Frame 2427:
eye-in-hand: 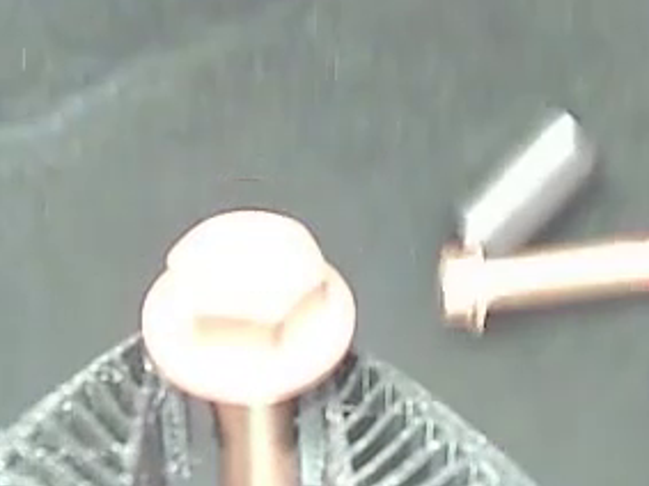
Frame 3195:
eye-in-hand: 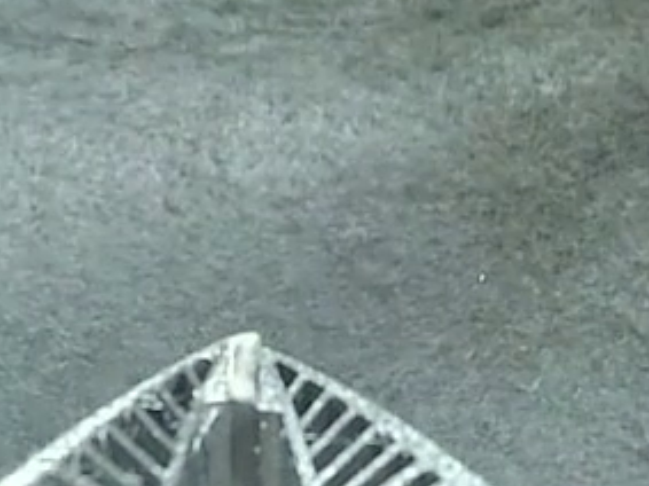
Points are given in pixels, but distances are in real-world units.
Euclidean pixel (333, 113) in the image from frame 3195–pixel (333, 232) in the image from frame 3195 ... 28 mm
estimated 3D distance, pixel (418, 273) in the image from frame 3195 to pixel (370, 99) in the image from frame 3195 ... 41 mm
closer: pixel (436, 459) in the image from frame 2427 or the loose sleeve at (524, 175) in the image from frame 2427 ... pixel (436, 459) in the image from frame 2427
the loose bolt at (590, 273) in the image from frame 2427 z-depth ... 261 mm
